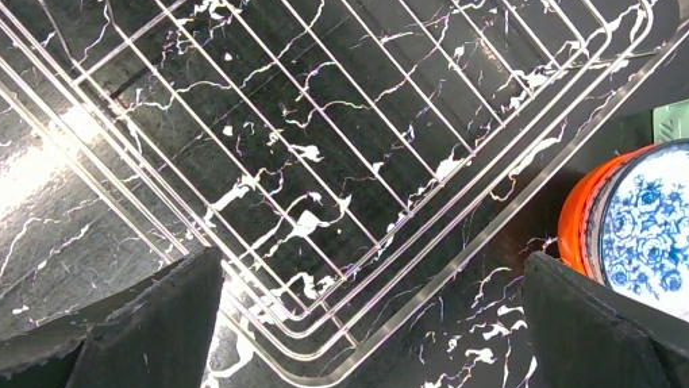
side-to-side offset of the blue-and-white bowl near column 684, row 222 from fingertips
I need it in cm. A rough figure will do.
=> right 21 centimetres
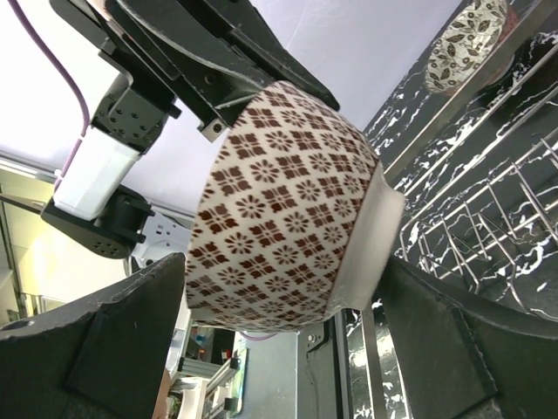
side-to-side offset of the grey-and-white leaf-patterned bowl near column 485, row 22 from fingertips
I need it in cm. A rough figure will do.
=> right 25 centimetres
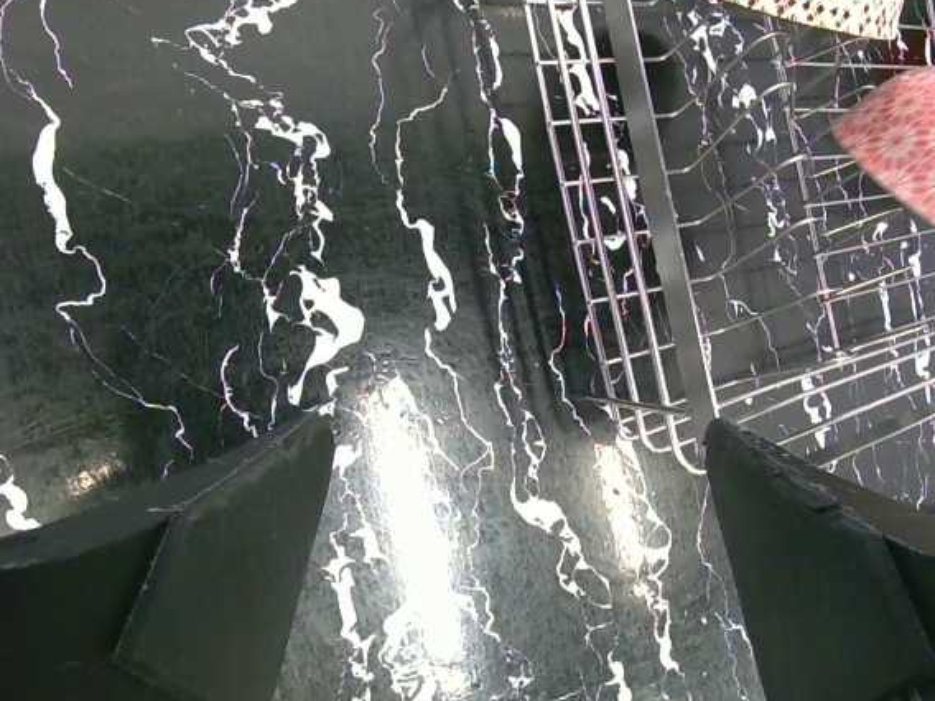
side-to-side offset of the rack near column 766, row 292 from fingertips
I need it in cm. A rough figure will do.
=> right 15 centimetres
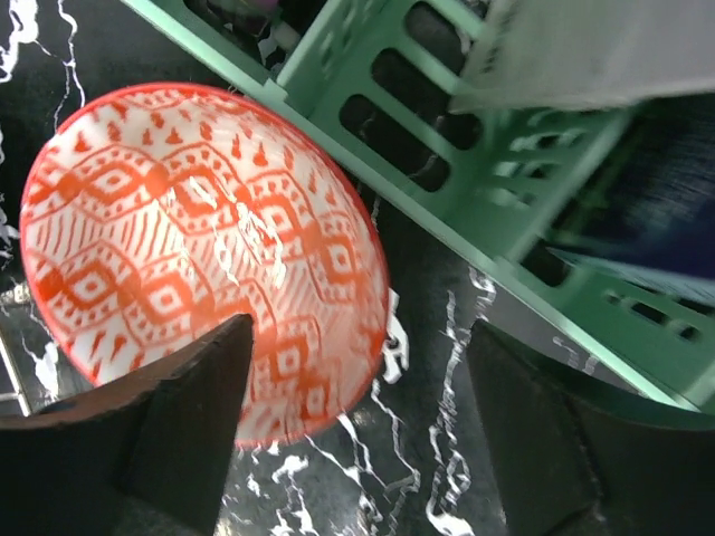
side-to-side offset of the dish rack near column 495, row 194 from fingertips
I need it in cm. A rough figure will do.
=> right 5 centimetres
